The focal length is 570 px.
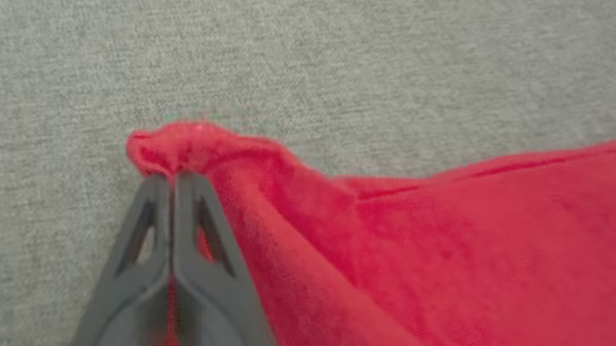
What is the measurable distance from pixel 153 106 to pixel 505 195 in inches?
3.11

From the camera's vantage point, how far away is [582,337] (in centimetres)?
12.3

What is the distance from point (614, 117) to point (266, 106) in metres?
0.089

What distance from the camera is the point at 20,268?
9.8 centimetres

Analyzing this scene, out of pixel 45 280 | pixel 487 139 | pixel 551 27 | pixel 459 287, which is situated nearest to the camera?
pixel 45 280

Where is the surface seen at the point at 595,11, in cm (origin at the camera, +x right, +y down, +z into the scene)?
(8.4, -4.9, 19.0)

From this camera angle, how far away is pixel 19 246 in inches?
3.94

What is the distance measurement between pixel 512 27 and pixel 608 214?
0.060 metres

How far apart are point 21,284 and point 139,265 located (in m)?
0.035

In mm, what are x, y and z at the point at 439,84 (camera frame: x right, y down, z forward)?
(32, -22, 153)

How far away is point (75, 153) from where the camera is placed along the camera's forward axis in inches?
4.50

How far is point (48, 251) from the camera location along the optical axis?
0.332 ft

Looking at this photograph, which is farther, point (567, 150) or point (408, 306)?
point (567, 150)

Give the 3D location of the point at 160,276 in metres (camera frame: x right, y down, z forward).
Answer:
(-0.020, 0.014, 0.077)

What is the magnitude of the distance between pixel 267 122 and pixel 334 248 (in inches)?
1.30

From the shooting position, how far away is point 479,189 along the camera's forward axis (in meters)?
0.135

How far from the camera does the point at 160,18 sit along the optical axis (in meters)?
0.143

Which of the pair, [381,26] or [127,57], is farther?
[381,26]

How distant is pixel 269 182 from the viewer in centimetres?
11.8

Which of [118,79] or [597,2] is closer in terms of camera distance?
[118,79]

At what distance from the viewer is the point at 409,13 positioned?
16.8 cm

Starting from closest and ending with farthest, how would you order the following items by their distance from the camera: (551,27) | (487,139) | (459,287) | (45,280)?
(45,280) < (459,287) < (487,139) < (551,27)

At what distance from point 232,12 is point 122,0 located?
1.17 inches
